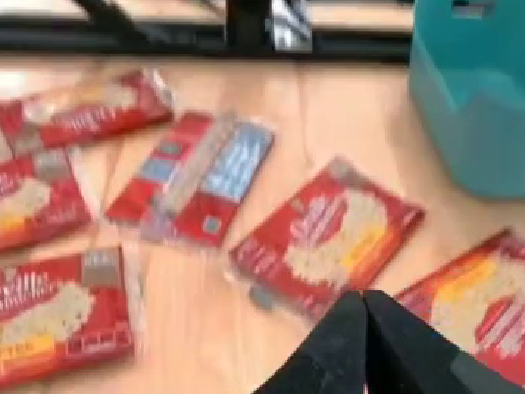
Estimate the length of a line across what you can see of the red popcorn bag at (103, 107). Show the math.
True size ≈ 17.1 cm
Edges: (2, 131), (170, 93)
Apparent size = √((170 − 2)² + (131 − 93)²) = 172 px
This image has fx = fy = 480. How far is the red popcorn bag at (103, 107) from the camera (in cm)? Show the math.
Depth = focal length × true size / apparent size = 480 × 17.1 / 172 = 47.7 cm
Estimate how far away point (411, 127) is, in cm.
54.5
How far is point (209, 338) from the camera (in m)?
0.35
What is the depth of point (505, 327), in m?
0.36
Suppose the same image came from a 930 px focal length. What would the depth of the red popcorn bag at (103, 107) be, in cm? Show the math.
Depth = focal length × true size / apparent size = 930 × 17.1 / 172 = 92.5 cm
